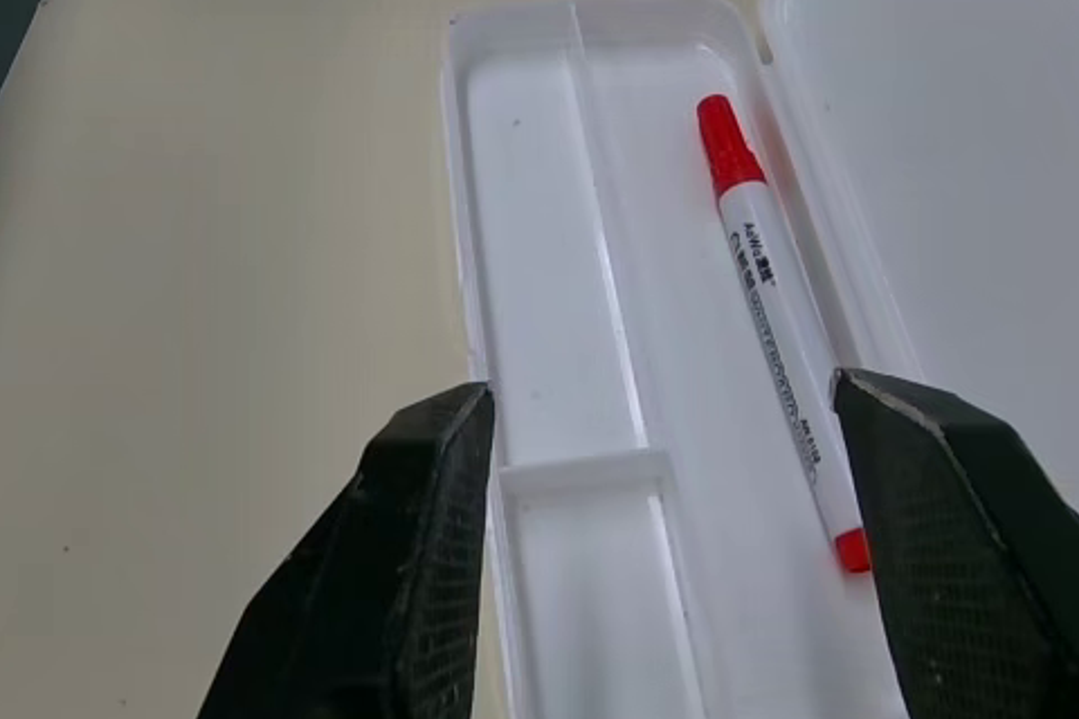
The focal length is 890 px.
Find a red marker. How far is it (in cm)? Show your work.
Pixel: (769, 272)
Edges: (760, 343), (820, 323)
Apparent size = sqrt((820 - 760)**2 + (343 - 323)**2) = 63 px
Actual size ~ 1.5 cm
Distance from the camera = focal length * actual size / apparent size = 890 * 1.5 / 63 = 21.2 cm
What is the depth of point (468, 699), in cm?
8.3
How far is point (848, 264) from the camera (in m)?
0.215
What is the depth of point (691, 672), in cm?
17.8
